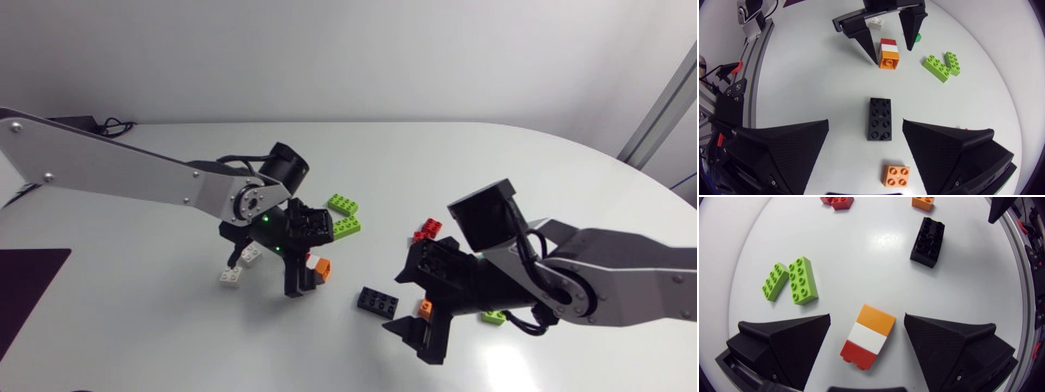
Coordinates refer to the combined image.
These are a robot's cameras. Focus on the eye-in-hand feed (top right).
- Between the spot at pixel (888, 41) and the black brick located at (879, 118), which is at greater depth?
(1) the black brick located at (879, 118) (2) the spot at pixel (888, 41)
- 2
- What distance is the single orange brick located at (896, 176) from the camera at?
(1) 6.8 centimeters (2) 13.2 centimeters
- 2
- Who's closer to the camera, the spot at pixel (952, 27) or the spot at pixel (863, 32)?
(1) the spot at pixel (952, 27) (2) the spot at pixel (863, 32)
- 2
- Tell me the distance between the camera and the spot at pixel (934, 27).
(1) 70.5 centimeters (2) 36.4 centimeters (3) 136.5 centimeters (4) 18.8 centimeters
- 2
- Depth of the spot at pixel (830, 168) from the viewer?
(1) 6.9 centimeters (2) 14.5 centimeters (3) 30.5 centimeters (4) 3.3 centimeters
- 2
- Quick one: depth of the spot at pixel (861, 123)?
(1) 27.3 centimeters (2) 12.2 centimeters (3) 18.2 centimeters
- 3
